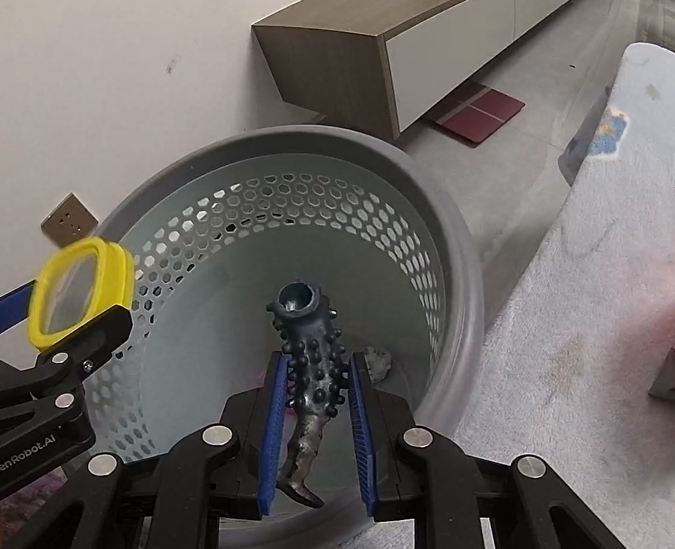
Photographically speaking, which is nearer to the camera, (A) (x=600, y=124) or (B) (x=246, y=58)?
(A) (x=600, y=124)

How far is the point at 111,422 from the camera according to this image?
204 millimetres

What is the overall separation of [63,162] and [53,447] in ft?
2.02

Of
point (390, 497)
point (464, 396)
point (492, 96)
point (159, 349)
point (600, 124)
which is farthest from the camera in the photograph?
point (492, 96)

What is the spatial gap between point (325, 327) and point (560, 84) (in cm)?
125.3

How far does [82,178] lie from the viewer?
0.54 m

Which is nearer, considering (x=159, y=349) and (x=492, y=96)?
(x=159, y=349)

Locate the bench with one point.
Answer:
(646, 171)

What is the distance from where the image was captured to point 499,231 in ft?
2.31

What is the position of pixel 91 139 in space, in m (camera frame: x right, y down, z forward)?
(-0.427, -0.240, 0.515)

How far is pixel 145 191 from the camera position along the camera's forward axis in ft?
0.81

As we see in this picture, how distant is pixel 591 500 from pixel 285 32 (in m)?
0.74

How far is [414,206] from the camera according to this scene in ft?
0.65

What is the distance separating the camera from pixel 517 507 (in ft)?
0.19

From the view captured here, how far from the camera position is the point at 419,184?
18.3 centimetres

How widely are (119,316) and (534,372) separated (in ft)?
0.61

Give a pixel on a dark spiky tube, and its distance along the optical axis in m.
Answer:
(308, 316), 0.121 m

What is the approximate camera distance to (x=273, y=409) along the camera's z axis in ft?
0.29

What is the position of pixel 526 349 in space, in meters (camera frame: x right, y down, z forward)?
(0.085, 0.033, 0.149)
